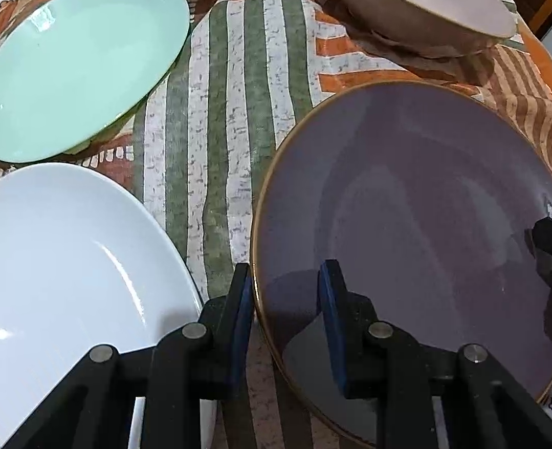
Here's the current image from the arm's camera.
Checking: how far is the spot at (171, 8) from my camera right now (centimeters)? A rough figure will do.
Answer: 18 cm.
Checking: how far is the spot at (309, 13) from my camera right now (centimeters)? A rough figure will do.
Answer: 16 cm.
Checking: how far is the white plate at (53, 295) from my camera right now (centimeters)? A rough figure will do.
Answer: 13 cm.
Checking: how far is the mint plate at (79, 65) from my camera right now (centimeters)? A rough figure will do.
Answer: 17 cm.
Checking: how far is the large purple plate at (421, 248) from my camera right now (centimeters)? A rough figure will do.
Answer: 14 cm.
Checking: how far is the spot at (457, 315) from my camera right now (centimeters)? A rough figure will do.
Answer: 13 cm.
